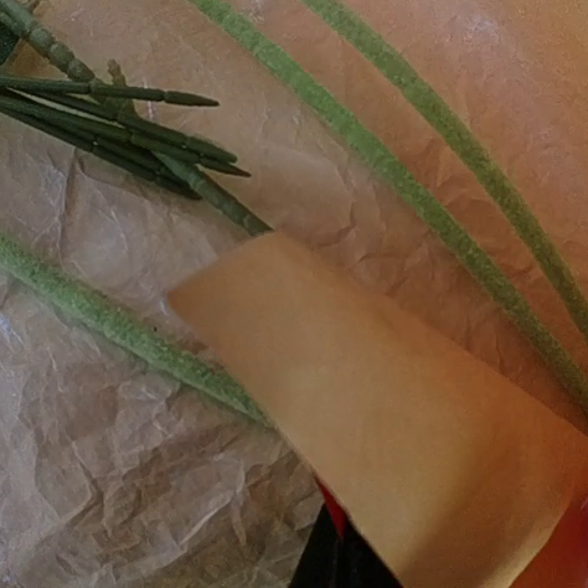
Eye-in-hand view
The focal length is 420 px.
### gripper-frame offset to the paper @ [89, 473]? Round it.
Roughly 2 inches left, 1 inch up and 0 inches back.

